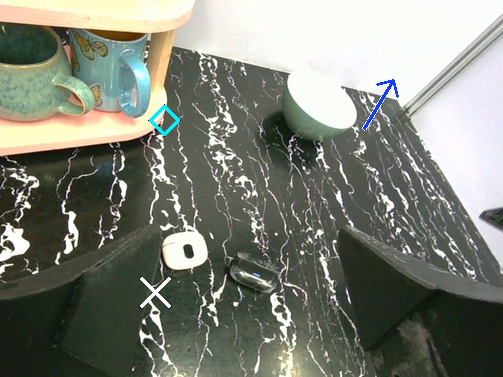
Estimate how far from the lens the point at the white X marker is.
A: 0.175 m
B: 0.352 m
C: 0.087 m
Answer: B
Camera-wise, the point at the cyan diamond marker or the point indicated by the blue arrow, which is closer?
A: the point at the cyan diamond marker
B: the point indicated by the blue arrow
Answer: A
